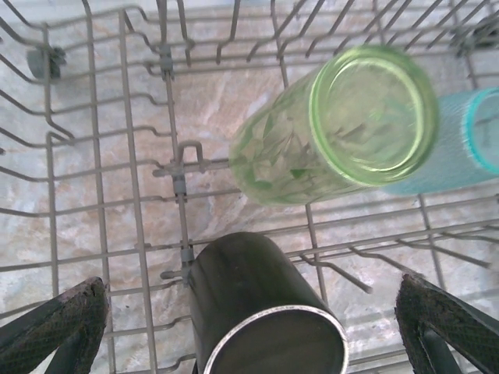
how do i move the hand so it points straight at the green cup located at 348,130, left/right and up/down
right by 4 cm, up by 4 cm
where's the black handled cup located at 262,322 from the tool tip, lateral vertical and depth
right by 1 cm, down by 5 cm, forward by 3 cm
